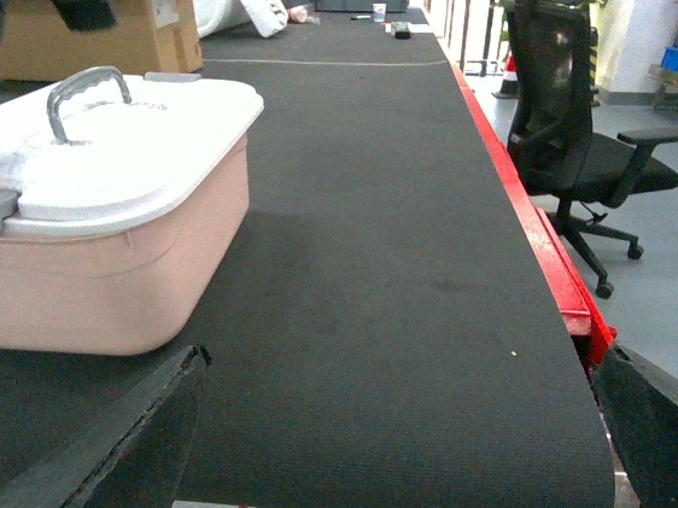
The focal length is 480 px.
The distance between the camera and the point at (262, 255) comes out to 54 centimeters.
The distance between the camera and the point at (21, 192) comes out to 31 centimeters.
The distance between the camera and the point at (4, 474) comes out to 35 centimeters.
